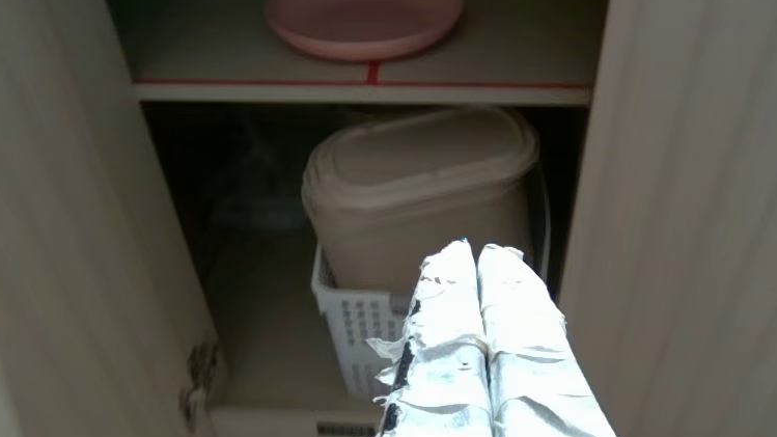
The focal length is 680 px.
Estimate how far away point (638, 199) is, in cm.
53.1
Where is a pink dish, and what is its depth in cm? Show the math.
Pixel: (364, 10)
Edges: (266, 15), (462, 15)
Size in pixels = 462 - 266 = 196 px
True size ≈ 19.2 cm
Distance = focal length × true size / size in pixels = 680 × 19.2 / 196 = 66.6 cm
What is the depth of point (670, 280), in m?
0.588
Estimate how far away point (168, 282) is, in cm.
68.3
